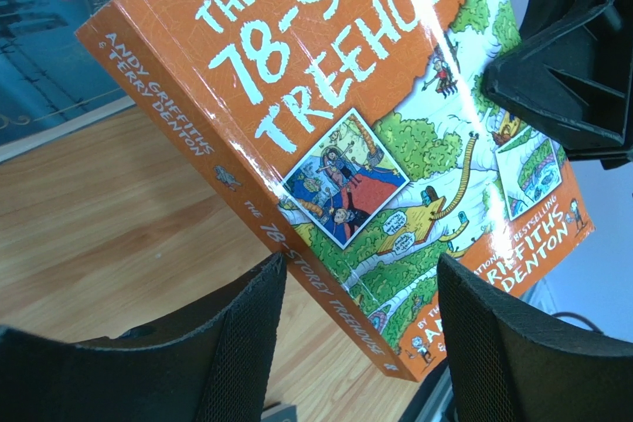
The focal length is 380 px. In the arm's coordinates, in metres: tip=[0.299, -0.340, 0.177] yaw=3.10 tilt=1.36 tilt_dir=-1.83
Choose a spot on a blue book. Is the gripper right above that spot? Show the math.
Blue book: pixel (50, 92)
Going straight down, the gripper lands at: (358, 263)
Offset right in the picture ~ -0.108 m
Offset up in the picture ~ 0.099 m
Picture right, in the arm's axes = (cos(yaw), sin(yaw)) = (cos(3.10), sin(3.10)) = (-0.999, 0.042)
Picture up, in the arm's axes = (-sin(yaw), cos(yaw)) = (-0.042, -0.999)
Move = offset right * picture right + offset up * picture up = -0.108 * (-0.999, 0.042) + 0.099 * (-0.042, -0.999) = (0.104, -0.103) m
Target = tip + move = (0.299, -0.340) + (0.104, -0.103) = (0.403, -0.443) m
Length of the move = sqrt(0.104**2 + (-0.103)**2) = 0.146 m
Lined up (within 0.02 m)? 0.146 >= 0.02, so no
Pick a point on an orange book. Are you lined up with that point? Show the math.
Orange book: pixel (311, 95)
Going straight down, the gripper lands at: (358, 263)
Offset right in the picture ~ -0.043 m
Offset up in the picture ~ 0.044 m
Picture right, in the arm's axes = (cos(yaw), sin(yaw)) = (cos(3.10), sin(3.10)) = (-0.999, 0.042)
Picture up, in the arm's axes = (-sin(yaw), cos(yaw)) = (-0.042, -0.999)
Move = offset right * picture right + offset up * picture up = -0.043 * (-0.999, 0.042) + 0.044 * (-0.042, -0.999) = (0.041, -0.046) m
Target = tip + move = (0.299, -0.340) + (0.041, -0.046) = (0.340, -0.386) m
Length of the move = sqrt(0.041**2 + (-0.046)**2) = 0.062 m
Lined up (within 0.02 m)? 0.062 >= 0.02, so no
